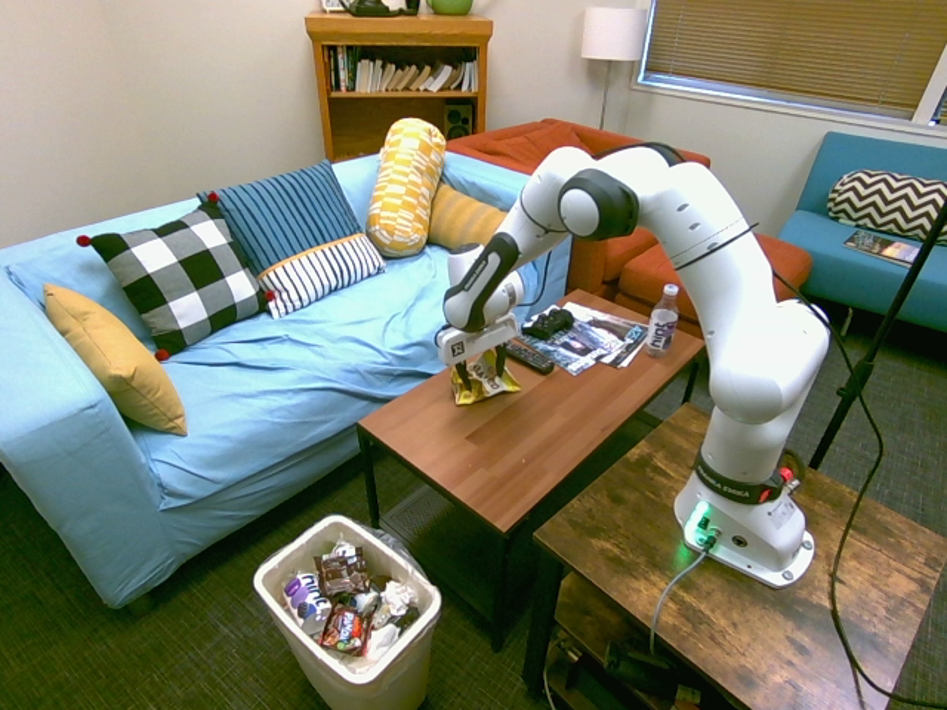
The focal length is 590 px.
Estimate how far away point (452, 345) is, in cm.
129.8
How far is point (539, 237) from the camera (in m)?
0.99
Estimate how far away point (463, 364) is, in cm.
134.6
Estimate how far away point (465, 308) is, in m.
1.12
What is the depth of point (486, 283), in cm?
106.5
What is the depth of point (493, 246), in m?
1.02
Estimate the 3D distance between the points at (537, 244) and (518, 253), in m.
0.04
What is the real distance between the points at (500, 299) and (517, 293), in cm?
4.7
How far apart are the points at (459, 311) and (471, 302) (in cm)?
3.5
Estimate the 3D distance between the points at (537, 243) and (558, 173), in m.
0.13
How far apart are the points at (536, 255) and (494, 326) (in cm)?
34.0
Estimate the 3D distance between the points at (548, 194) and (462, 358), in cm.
49.5
